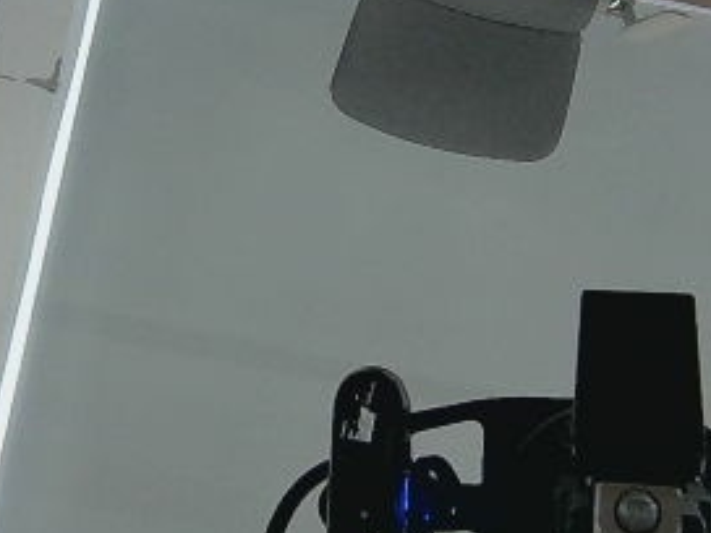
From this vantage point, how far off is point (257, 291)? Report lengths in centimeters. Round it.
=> 251 cm
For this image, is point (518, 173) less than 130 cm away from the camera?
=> no
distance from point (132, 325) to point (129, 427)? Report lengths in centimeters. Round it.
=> 21 cm
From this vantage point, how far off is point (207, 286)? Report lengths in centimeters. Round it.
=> 251 cm
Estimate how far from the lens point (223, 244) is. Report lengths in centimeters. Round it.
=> 251 cm
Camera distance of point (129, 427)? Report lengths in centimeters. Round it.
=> 249 cm
